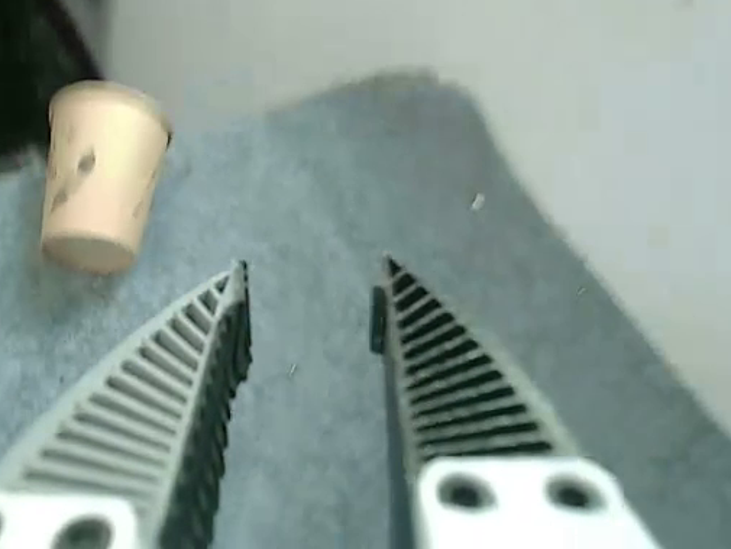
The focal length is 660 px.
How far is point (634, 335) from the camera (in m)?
0.47
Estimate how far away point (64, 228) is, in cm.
34.2
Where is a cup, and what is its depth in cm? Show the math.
Position in the image: (97, 178)
Edges: (47, 173), (157, 180)
Apparent span = sqrt((157 - 47)^2 + (180 - 173)^2) = 110 px
Actual span: about 5.8 cm
Depth = focal length * actual span / apparent span = 660 * 5.8 / 110 = 34.8 cm
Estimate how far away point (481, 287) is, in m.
0.45
